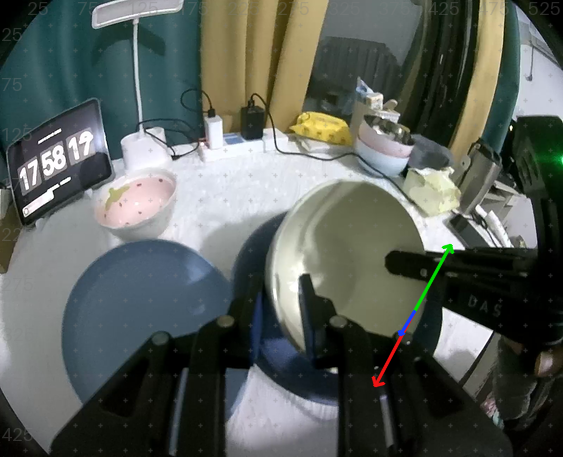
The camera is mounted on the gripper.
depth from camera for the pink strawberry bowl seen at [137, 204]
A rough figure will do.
Around 0.26 m.
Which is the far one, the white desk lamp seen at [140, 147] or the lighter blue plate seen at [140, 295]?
The white desk lamp.
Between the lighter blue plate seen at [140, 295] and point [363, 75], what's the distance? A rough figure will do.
Around 1.02 m.
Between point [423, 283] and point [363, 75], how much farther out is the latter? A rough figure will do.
Around 0.58 m.
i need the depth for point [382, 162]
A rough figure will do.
Around 0.35 m.
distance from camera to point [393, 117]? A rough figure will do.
Around 0.44 m.
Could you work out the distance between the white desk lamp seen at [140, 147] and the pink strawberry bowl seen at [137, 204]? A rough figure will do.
Around 0.13 m.
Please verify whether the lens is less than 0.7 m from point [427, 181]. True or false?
True.
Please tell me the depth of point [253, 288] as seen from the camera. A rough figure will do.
Around 0.10 m.
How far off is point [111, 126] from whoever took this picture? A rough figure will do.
Around 0.30 m.
